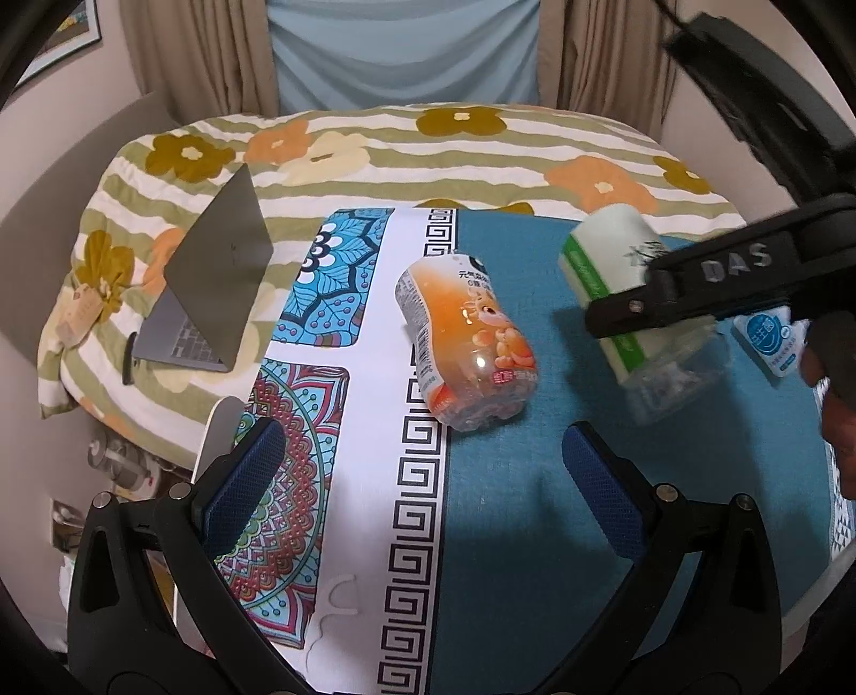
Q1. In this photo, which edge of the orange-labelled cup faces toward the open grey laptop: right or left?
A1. Left.

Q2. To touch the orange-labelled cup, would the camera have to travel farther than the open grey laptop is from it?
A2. No.

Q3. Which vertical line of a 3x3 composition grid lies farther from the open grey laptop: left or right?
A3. Right.

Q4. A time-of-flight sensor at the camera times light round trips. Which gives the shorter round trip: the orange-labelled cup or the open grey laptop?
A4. The orange-labelled cup.

